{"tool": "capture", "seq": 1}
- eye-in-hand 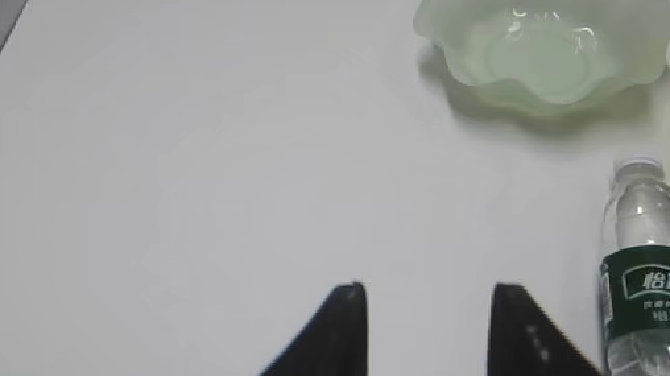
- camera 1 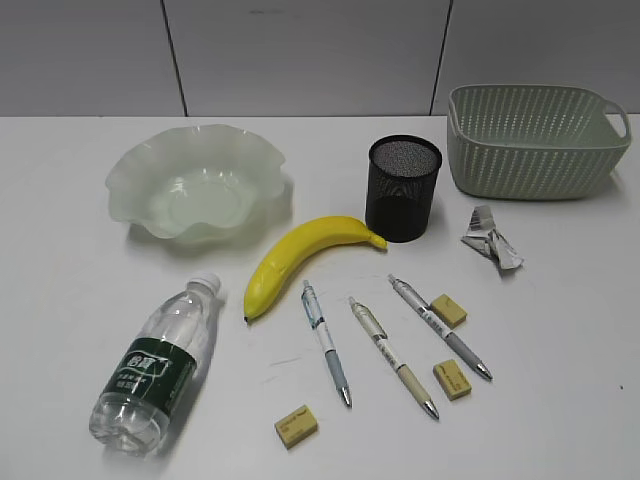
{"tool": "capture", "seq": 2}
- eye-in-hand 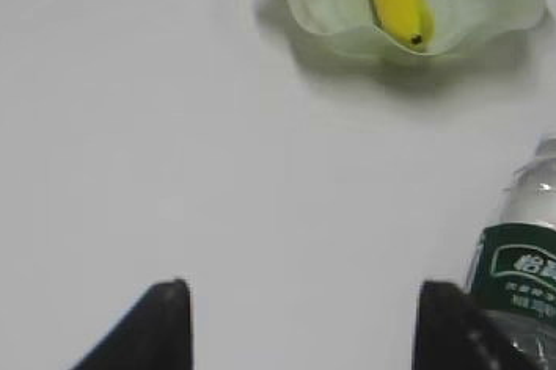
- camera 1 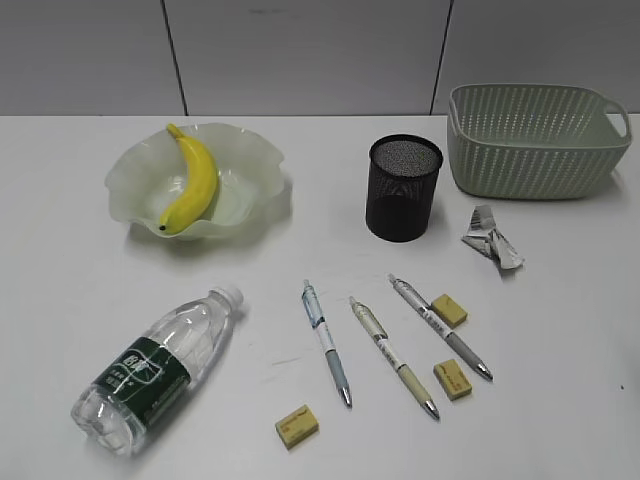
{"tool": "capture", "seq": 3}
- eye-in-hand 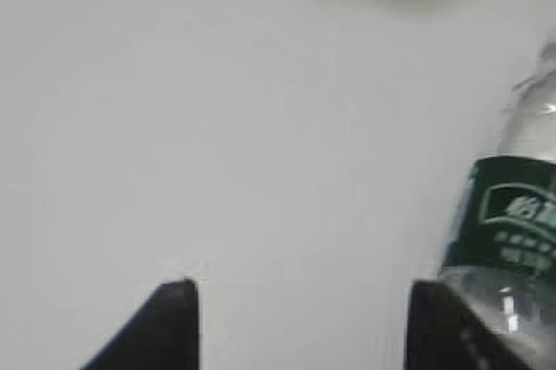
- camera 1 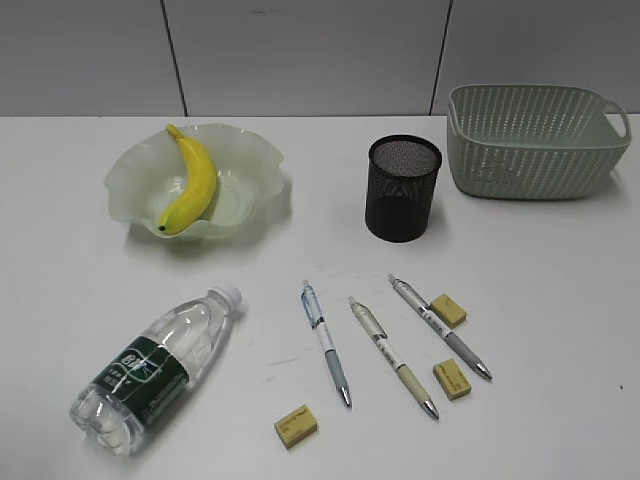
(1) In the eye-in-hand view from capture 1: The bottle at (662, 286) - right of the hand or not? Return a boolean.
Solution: True
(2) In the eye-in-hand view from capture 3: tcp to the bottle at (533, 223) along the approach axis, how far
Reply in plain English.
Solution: 18.0 cm.
